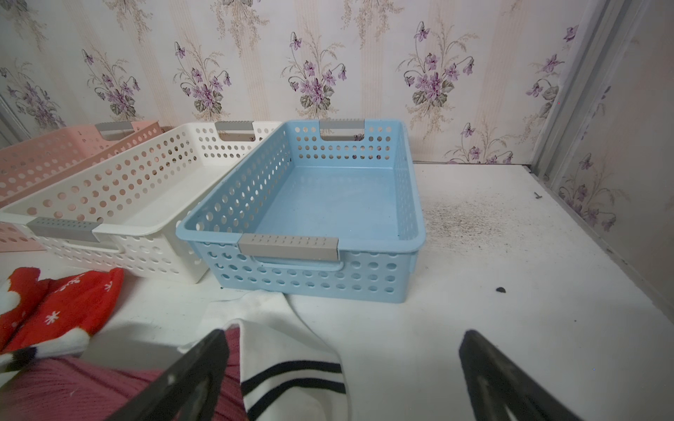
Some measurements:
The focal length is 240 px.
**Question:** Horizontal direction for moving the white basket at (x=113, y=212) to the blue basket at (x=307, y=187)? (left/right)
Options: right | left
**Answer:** right

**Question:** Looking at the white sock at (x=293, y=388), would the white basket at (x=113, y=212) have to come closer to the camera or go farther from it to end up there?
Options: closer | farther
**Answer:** closer

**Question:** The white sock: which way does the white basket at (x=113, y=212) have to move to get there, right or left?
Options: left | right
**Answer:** right

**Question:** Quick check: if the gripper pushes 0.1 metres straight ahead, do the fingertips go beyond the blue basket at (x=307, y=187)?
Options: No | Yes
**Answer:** No

